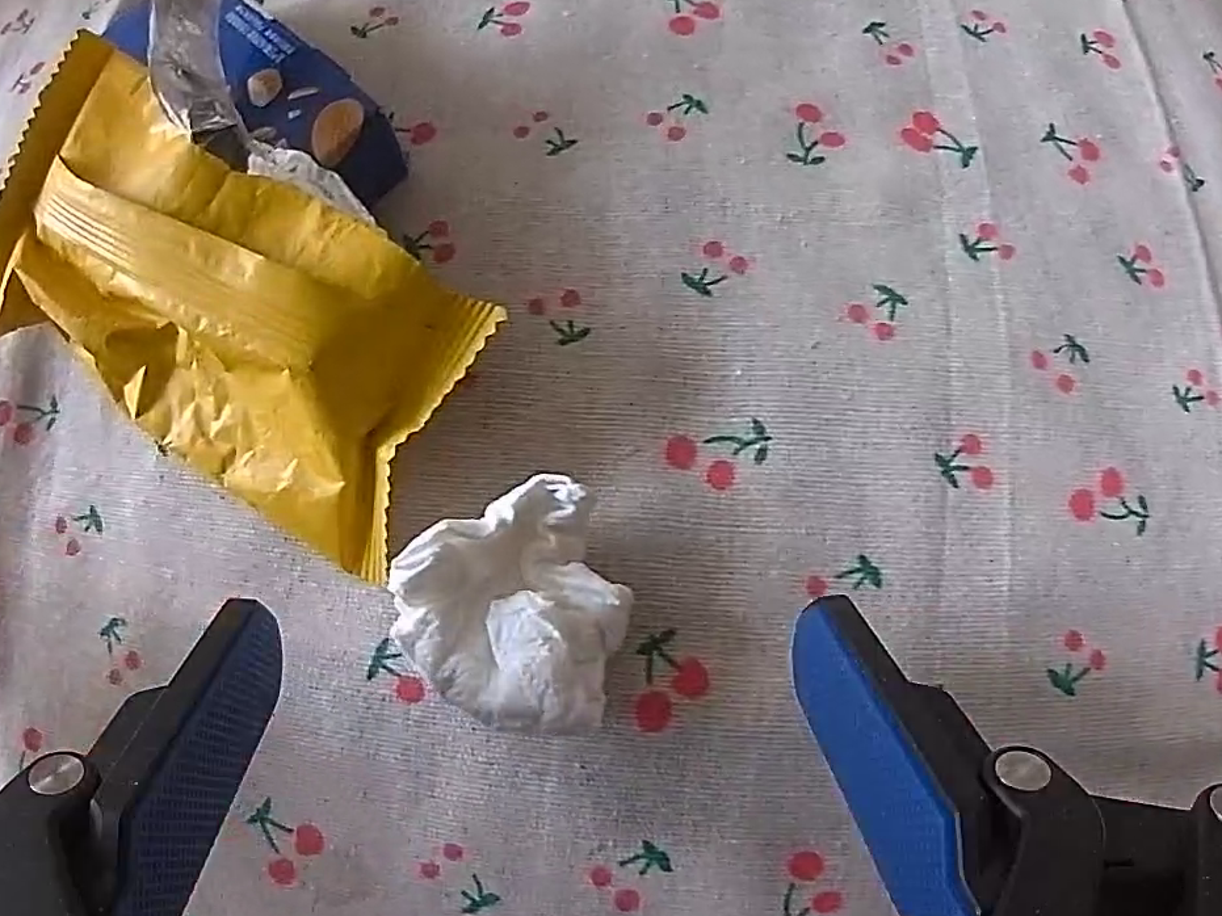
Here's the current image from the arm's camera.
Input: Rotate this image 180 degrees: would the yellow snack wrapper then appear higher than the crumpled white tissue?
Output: No.
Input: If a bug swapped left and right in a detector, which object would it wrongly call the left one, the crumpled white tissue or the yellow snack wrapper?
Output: The crumpled white tissue.
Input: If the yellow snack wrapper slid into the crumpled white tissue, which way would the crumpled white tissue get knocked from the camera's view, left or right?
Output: Right.
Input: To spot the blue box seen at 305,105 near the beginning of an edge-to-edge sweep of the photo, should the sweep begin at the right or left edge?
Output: Left.
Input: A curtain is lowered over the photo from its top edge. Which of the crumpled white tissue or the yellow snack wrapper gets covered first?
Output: The yellow snack wrapper.
